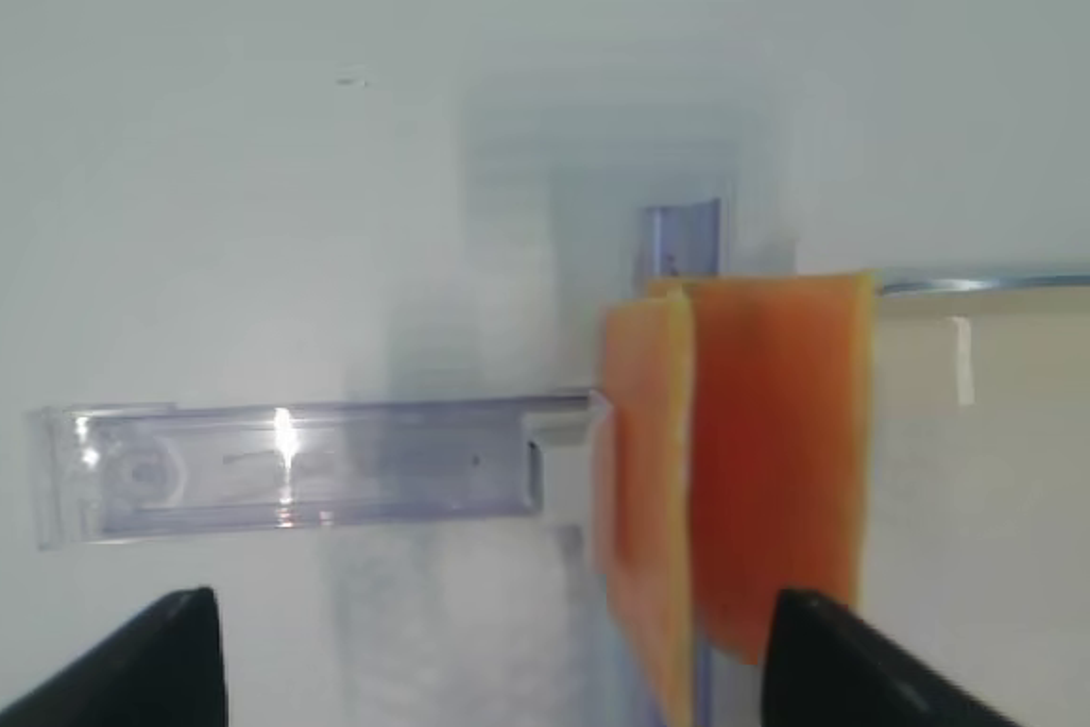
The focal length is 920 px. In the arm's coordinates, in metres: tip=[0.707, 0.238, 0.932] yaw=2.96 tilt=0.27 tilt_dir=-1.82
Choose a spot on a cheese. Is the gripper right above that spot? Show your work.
Cheese: at (779, 456)
Going straight down, the gripper lands at: (476, 454)
Error right in the image ~ 0.061 m
Error up in the image ~ 0.010 m
Image right, in the arm's axes = (cos(yaw), sin(yaw)) = (cos(2.96), sin(2.96)) = (-0.984, 0.181)
Image up, in the arm's axes = (-sin(yaw), cos(yaw)) = (-0.181, -0.984)
Move = error right * image right + error up * image up = 0.061 * (-0.984, 0.181) + 0.010 * (-0.181, -0.984) = (-0.062, 0.001) m
New position = tip + move = (0.707, 0.238) + (-0.062, 0.001) = (0.645, 0.239) m
Distance to move = sqrt((-0.062)**2 + 0.001**2) = 0.062 m
Lined up (within 0.02 m)? 0.062 >= 0.02, so no
